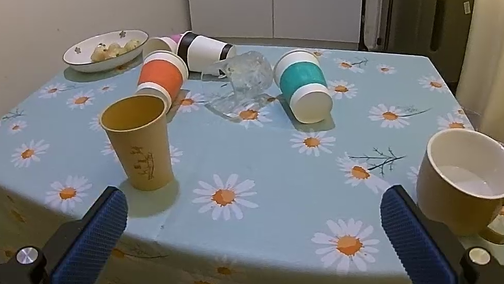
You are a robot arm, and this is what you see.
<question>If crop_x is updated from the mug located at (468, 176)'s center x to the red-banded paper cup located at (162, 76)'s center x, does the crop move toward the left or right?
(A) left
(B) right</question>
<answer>(A) left</answer>
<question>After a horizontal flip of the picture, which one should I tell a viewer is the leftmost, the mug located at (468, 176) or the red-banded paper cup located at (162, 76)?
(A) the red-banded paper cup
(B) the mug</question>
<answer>(B) the mug</answer>
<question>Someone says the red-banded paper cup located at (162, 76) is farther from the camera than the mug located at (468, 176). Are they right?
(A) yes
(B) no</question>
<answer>(A) yes</answer>
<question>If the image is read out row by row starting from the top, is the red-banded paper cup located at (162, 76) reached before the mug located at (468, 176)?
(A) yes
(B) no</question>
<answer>(A) yes</answer>
